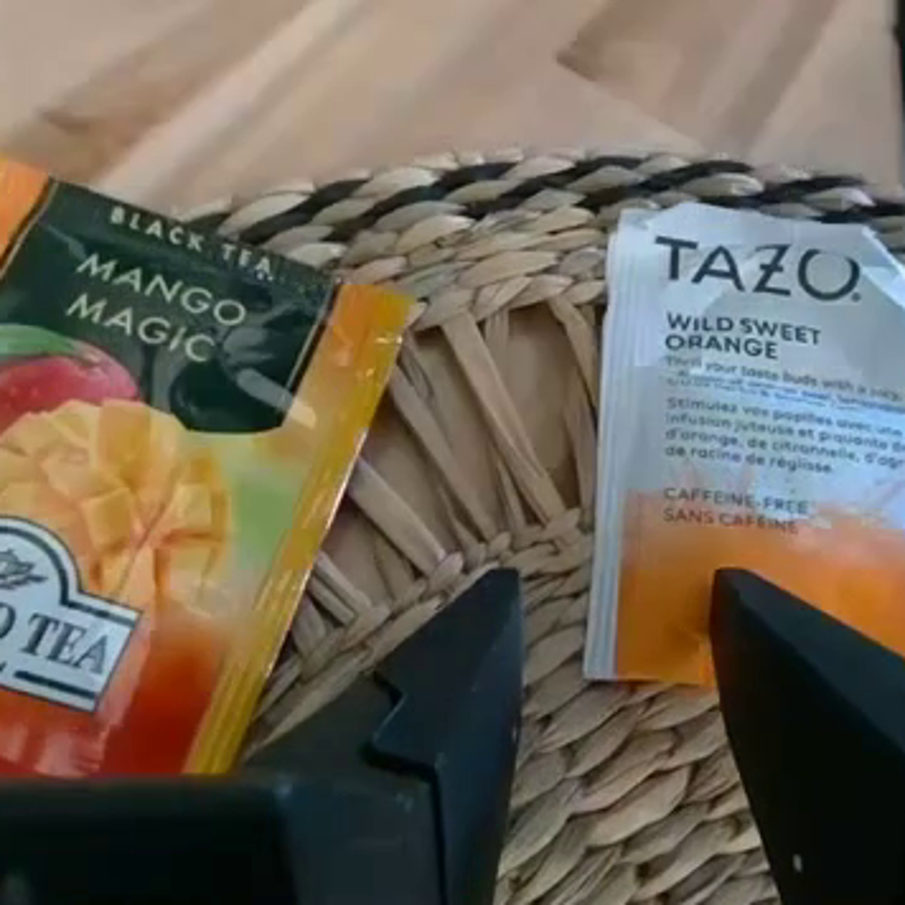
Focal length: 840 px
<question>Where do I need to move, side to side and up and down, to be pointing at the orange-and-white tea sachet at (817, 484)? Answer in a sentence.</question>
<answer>Depth aside, aligning with the orange-and-white tea sachet at (817, 484) needs a move of 26 mm to the right and 13 mm up.</answer>
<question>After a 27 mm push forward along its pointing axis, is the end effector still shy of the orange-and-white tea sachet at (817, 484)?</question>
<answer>no</answer>
